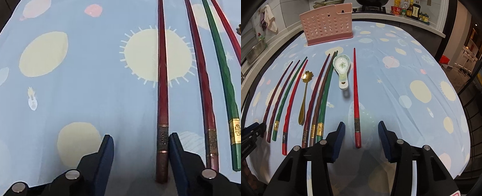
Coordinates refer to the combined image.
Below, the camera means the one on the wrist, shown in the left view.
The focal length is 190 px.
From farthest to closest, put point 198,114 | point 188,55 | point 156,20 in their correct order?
point 156,20 → point 188,55 → point 198,114

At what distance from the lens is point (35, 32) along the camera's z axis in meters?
0.181

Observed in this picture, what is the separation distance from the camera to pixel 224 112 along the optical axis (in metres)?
0.130

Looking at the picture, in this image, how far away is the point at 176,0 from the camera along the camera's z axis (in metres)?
0.192

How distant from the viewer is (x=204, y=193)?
6.5 centimetres

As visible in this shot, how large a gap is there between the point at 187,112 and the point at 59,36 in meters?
0.139

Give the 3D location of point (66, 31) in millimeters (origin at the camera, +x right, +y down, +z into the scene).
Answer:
(-57, -67, 176)

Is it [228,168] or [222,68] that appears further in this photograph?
[222,68]

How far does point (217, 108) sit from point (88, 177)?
10.8cm

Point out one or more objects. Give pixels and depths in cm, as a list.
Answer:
- blue patterned tablecloth [78, 75]: 15.2 cm

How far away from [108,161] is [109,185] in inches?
0.89

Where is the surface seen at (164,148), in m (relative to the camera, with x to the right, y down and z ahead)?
(0.029, 0.034, 0.120)

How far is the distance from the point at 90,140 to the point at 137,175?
0.132 feet

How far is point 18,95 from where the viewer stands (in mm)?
147

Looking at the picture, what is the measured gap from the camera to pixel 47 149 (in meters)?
0.126

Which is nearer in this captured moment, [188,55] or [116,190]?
[116,190]

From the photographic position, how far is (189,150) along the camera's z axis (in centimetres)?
12.0

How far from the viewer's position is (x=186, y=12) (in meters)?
0.182
